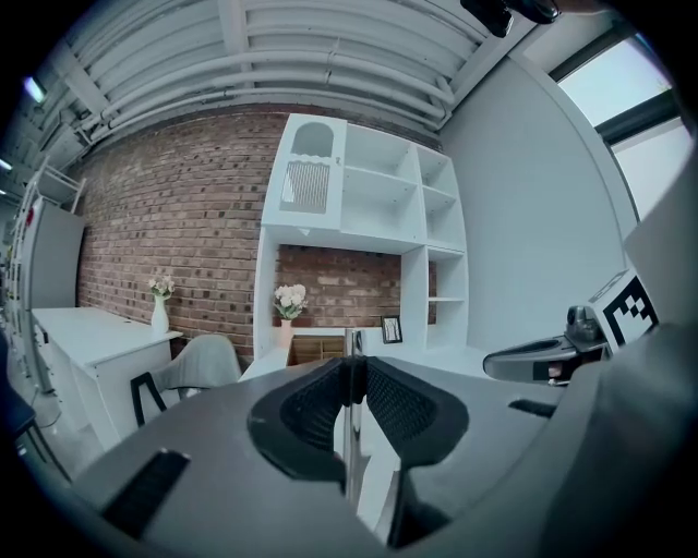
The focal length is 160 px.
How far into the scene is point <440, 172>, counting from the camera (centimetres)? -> 95.2 centimetres.
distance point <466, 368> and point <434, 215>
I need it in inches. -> 36.8 inches.
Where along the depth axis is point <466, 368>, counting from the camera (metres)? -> 0.489 metres.
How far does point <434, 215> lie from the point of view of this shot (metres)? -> 1.010 metres.
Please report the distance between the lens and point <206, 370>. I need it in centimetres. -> 59.4 centimetres.
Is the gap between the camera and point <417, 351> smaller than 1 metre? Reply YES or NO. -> YES.
